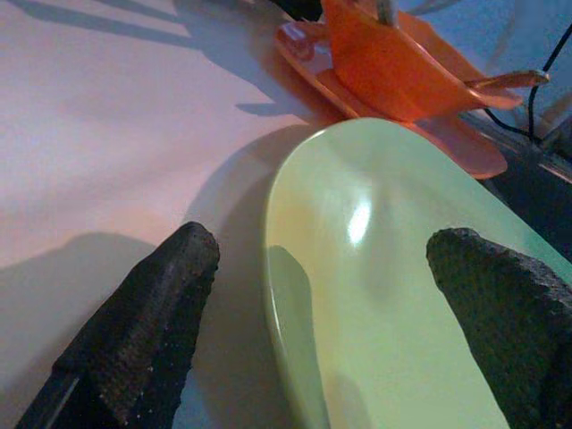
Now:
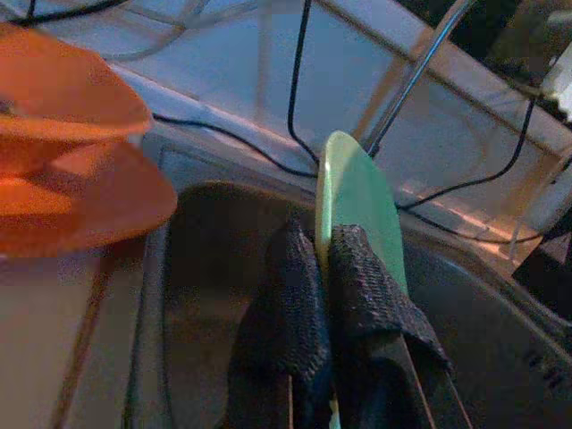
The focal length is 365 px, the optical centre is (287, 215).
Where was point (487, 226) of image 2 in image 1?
out of view
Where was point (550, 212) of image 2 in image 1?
out of view
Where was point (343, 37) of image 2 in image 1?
out of view
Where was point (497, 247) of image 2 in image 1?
out of view
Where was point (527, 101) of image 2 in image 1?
out of view
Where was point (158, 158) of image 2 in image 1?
hidden
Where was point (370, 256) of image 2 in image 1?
on the gripper
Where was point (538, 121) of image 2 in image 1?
out of view
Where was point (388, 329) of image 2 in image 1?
on the gripper
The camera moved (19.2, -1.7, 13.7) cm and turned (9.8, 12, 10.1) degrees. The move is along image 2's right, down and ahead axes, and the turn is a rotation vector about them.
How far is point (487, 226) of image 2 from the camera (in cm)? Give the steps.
Match in image 1: out of view, so can't triangulate
Depth by eye ≈ 67.2 cm
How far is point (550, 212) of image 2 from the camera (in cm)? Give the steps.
Match in image 1: out of view, so can't triangulate
Depth by eye ≈ 61.7 cm
